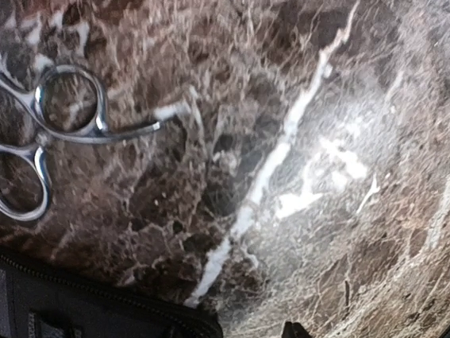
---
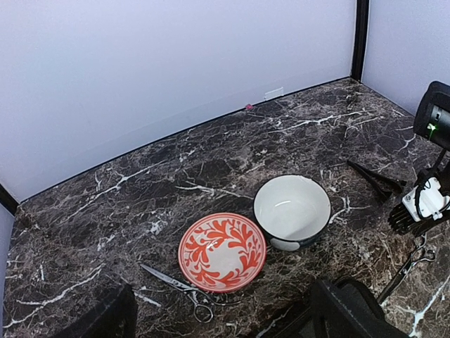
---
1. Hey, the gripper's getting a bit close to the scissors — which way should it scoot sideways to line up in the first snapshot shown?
left
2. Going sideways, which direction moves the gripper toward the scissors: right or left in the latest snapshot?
right
